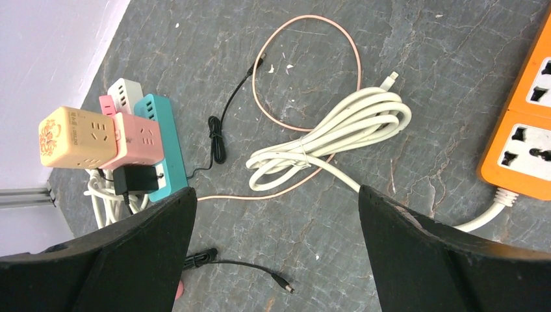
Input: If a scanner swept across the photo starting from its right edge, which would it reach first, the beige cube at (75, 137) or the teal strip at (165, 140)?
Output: the teal strip
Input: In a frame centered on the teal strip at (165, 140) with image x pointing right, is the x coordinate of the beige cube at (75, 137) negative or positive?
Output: negative
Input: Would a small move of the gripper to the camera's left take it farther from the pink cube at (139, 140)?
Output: no
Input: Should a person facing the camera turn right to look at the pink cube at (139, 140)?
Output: yes
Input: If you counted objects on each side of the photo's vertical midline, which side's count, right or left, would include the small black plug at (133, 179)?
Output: left
